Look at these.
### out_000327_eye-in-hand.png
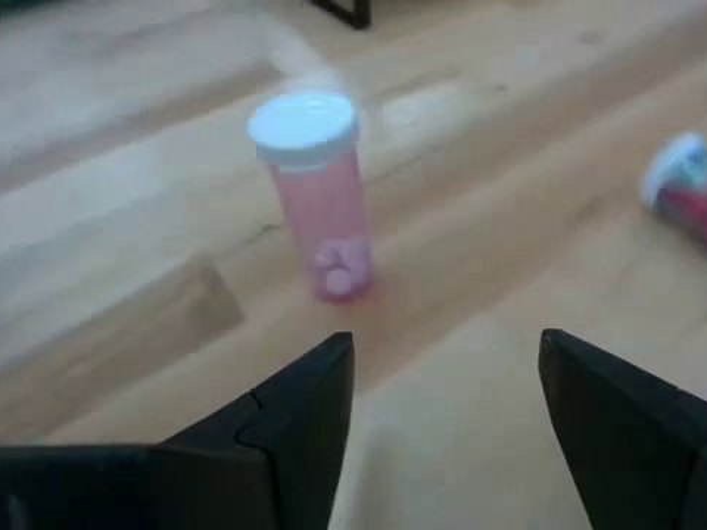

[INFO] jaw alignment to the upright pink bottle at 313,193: Left: 3.3 cm, up: 3.3 cm.
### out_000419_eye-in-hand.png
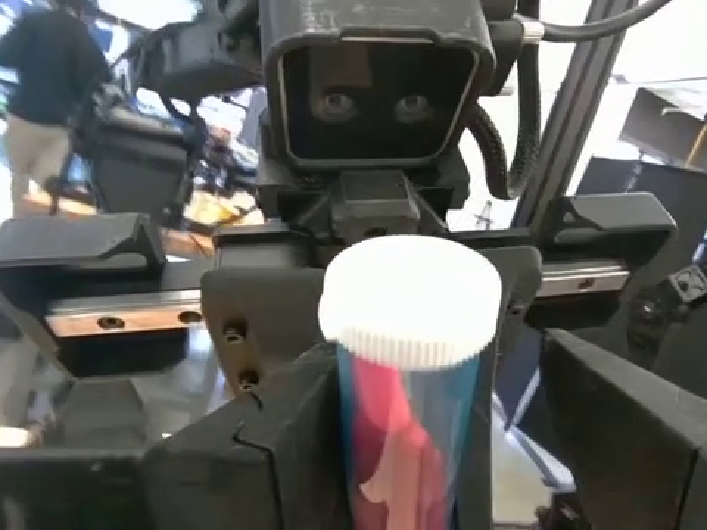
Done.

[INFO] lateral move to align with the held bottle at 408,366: Left: 0.9 cm.
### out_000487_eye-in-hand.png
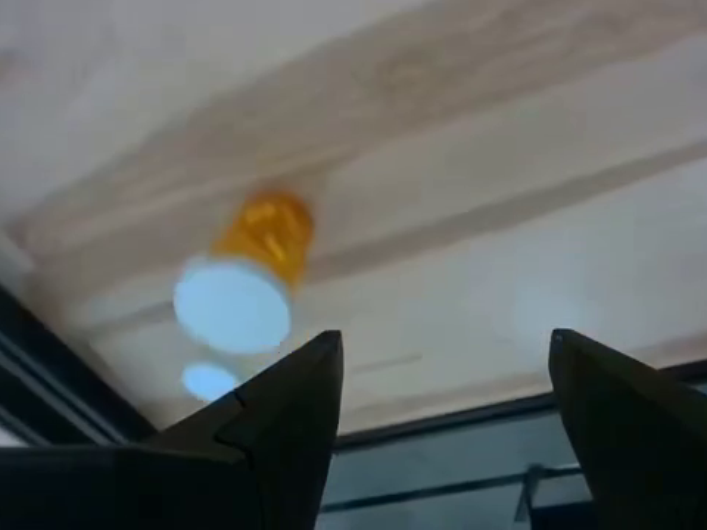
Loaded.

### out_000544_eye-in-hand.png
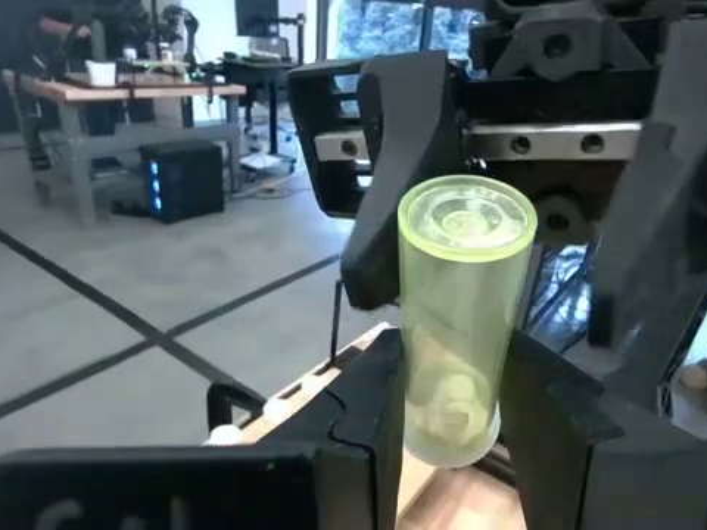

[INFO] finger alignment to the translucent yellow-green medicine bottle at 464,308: Right: 0.1 cm, up: 2.1 cm.
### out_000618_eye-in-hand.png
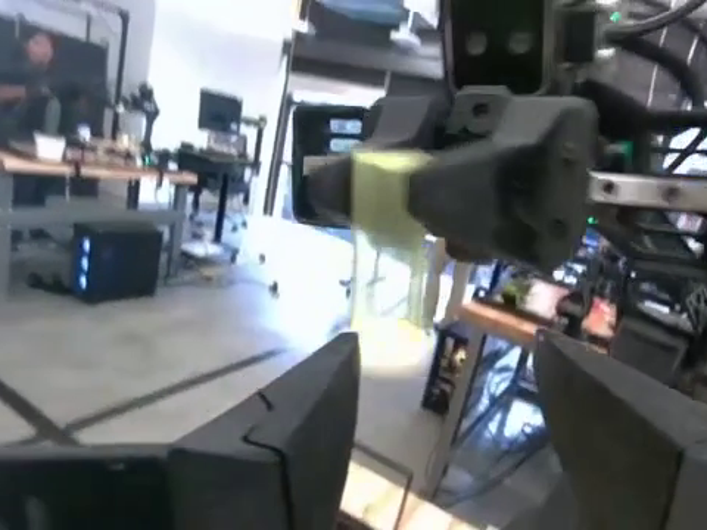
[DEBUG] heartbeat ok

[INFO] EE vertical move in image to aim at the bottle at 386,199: Up.
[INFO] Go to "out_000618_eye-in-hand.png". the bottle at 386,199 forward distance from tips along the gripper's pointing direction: 2.7 cm.
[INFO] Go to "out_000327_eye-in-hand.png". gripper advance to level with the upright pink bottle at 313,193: 2.2 cm.
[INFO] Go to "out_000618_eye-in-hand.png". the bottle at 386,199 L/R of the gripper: Left.
